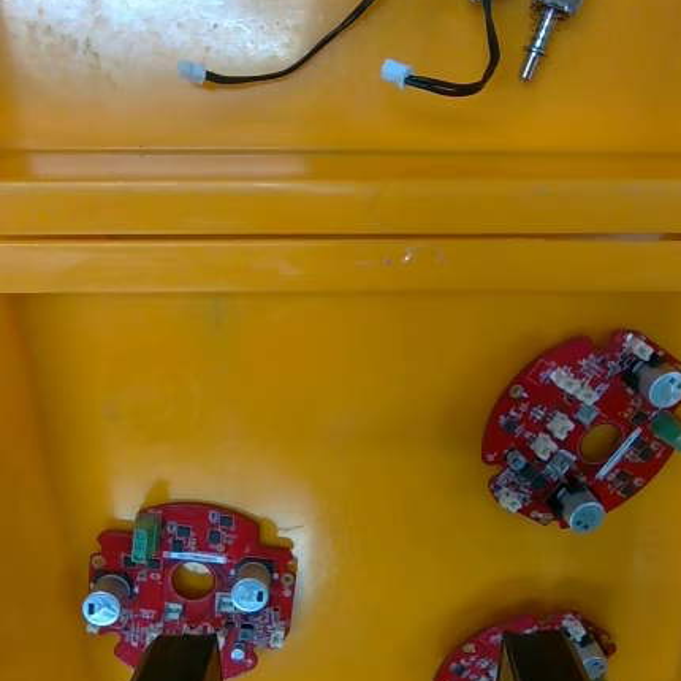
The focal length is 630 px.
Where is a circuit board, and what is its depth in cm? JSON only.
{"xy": [217, 540], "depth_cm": 27.6}
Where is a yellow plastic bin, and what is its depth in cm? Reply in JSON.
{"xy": [331, 308], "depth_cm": 24.5}
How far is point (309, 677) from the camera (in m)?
0.311
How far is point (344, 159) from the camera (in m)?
0.213
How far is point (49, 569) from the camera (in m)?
0.271
